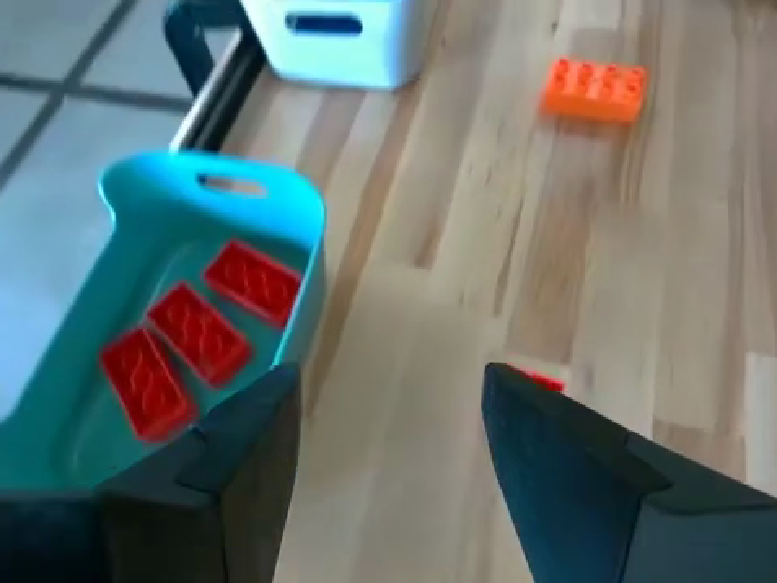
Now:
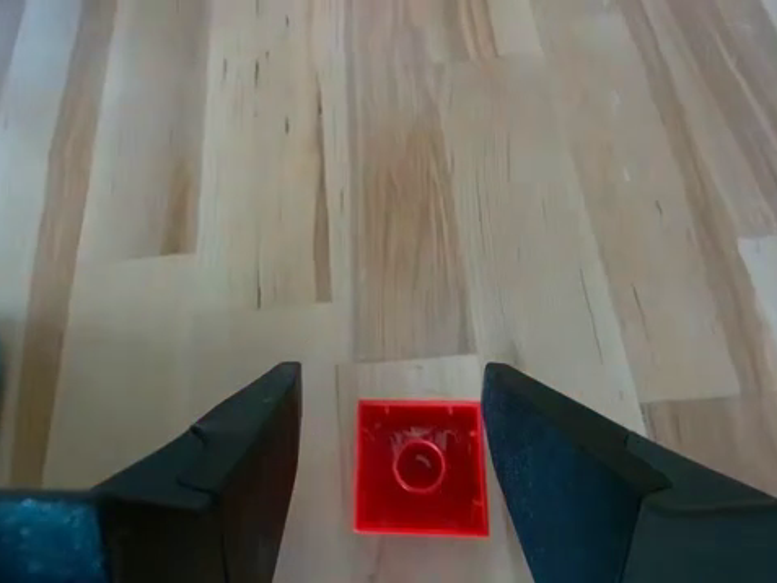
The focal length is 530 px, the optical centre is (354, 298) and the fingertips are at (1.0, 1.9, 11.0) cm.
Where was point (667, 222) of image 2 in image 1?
[706, 329]
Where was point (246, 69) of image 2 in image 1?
[482, 172]
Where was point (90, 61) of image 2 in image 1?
[394, 142]
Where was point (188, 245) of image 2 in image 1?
[428, 264]
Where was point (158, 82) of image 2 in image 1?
[430, 166]
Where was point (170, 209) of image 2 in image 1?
[423, 242]
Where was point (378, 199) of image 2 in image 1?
[540, 267]
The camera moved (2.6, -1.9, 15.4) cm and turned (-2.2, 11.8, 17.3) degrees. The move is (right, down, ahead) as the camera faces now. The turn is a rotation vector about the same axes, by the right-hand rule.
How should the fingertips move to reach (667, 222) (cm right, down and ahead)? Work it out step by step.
Same point in image 1: (706, 329)
Lens distortion: small
Corrected for the turn = (706, 329) rotated by (2.2, -11.8, -17.3) degrees = (559, 227)
Disparity in x = 559 - 667 = -108 px
Pixels from centre = 559 - 354 = 205 px
Depth = (focal length × move right - pixels from centre × move ahead) / disparity = (530 × 2.6 - 205 × 15.4) / (-108) = (1378 - 3157) / (-108) = -1779 / (-108) = 16.5 cm
Right of the camera ≈ 9.9 cm
Down from the camera ≈ -2.4 cm
From the fingertips = (right, down, depth) - fingertips = (9.9, -2.4, 16.5) - (1.0, 1.9, 11.0) = (8.9, -4.3, 5.5) cm
Between the fingers? no
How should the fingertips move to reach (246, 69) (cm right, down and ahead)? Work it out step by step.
Same point in image 1: (482, 172)
Lens distortion: small
Corrected for the turn = (482, 172) rotated by (2.2, -11.8, -17.3) degrees = (327, 137)
Disparity in x = 327 - 246 = 81 px
Pixels from centre = 327 - 354 = -27 px
Depth = (focal length × move right - pixels from centre × move ahead) / disparity = (530 × 2.6 - (-27) × 15.4) / 81 = (1378 - (-415.8)) / 81 = 1793.8 / 81 = 22.1 cm
Right of the camera = (x - centre x) × depth / focal length = (246 - 354) × 22.1 / 530 = -4.5 cm
Down from the camera = (y - centre y) × depth / focal length = (69 - 298) × 22.1 / 530 = -9.5 cm
From the fingertips = (right, down, depth) - fingertips = (-4.5, -9.5, 22.1) - (1.0, 1.9, 11.0) = (-5.5, -11.4, 11.1) cm
Between the fingers? no
